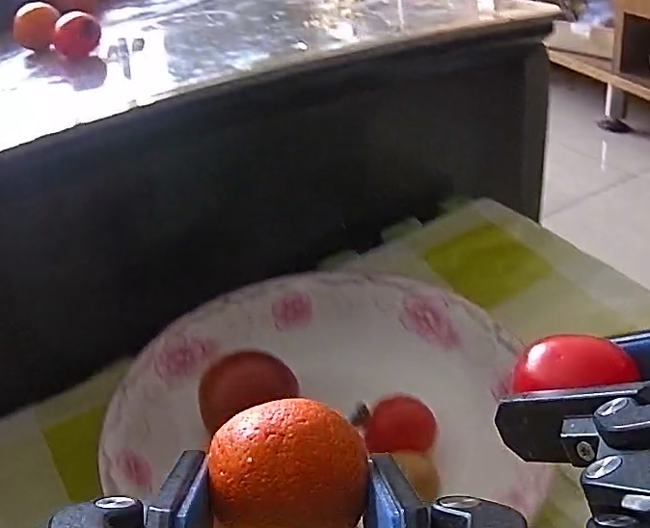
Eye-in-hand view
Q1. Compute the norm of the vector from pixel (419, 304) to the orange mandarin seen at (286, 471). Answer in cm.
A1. about 21.2 centimetres

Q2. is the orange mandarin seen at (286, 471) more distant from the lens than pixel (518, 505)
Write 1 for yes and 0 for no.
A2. 0

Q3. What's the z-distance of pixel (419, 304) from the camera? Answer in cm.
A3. about 33.7 centimetres

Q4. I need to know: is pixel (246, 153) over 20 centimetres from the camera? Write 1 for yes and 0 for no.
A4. 1

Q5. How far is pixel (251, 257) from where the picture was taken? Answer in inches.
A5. about 14.9 inches

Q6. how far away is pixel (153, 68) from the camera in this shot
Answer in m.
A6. about 0.344 metres

